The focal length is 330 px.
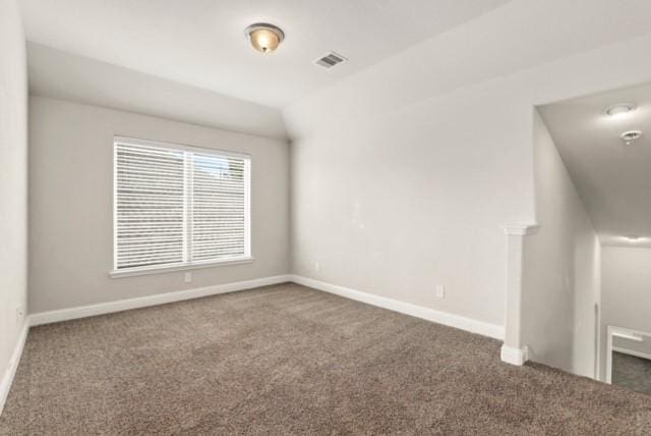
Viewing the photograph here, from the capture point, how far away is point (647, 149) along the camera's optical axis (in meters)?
3.15

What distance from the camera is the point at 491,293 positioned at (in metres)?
3.25

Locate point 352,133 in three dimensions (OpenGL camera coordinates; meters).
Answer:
(0.38, 1.18, -4.60)

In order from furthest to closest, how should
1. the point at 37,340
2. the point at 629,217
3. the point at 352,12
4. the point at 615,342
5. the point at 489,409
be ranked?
the point at 615,342 → the point at 629,217 → the point at 37,340 → the point at 352,12 → the point at 489,409

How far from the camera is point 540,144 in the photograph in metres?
3.10

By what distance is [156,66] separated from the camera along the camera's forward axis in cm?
357

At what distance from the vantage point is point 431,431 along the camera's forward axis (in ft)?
5.99

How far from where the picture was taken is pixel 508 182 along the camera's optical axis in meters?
3.13

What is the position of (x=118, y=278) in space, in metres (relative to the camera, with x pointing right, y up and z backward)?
(-2.55, -0.75, -4.04)

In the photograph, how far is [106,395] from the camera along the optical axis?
2.17m

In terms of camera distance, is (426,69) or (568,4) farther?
(426,69)

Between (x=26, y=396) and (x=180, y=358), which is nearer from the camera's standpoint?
(x=26, y=396)

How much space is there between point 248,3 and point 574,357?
5.47 m

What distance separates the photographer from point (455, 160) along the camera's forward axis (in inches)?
138

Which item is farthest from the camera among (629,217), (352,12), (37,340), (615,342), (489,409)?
(615,342)

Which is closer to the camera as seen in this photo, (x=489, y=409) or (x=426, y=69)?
(x=489, y=409)

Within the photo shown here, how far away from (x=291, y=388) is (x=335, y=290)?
8.70 feet

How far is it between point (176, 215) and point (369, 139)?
284 centimetres

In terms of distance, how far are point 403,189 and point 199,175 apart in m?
2.87

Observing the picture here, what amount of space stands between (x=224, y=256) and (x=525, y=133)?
417 centimetres

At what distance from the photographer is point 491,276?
3.25 m

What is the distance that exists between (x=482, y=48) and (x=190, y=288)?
4.47m

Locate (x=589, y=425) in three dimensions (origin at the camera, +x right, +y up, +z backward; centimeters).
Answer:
(151, -119, -188)
